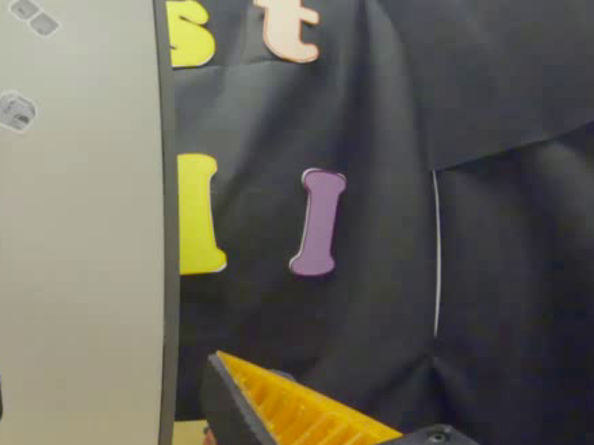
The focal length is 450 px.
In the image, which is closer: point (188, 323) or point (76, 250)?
point (76, 250)

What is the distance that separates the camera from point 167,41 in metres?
0.467

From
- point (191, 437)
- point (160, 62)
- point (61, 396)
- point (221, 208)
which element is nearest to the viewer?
point (61, 396)

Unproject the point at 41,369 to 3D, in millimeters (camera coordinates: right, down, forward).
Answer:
(-241, 179, 361)

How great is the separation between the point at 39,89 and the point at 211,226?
0.650 metres

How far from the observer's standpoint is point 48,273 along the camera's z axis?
1.209 feet

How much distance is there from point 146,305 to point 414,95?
1057 mm

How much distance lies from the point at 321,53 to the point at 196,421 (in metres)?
1.116

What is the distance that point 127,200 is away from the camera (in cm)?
42.5

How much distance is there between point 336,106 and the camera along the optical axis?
3.737ft

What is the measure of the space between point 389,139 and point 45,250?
987mm

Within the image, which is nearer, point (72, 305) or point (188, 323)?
point (72, 305)

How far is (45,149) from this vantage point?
368mm

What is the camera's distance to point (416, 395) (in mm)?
1156

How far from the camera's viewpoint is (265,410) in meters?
0.123

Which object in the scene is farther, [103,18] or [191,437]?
[191,437]

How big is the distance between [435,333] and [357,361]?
0.245 metres

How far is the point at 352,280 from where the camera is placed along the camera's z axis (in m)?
1.127

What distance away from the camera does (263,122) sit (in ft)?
3.443

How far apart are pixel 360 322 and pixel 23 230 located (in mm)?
938

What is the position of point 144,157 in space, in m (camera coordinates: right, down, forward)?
(-0.162, -0.079, 0.438)

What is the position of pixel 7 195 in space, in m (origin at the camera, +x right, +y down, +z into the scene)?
(-0.271, -0.028, 0.343)

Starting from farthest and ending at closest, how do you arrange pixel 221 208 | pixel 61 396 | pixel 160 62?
pixel 221 208 → pixel 160 62 → pixel 61 396
